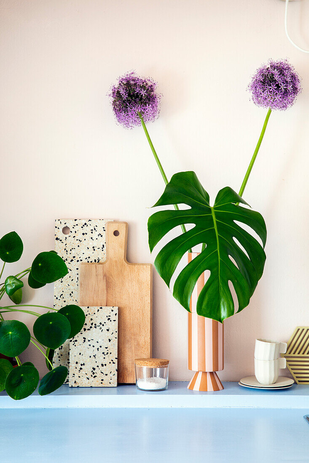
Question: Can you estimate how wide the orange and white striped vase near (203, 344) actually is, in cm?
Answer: 8.4 cm.

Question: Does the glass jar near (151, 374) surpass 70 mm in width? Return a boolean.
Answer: True

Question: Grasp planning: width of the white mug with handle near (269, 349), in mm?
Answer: 78 mm.

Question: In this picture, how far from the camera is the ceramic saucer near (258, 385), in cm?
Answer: 149.9 cm.

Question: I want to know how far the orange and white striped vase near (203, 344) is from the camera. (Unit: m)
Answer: 1.489 m.

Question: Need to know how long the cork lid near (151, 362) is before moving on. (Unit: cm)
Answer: 8.3 cm.

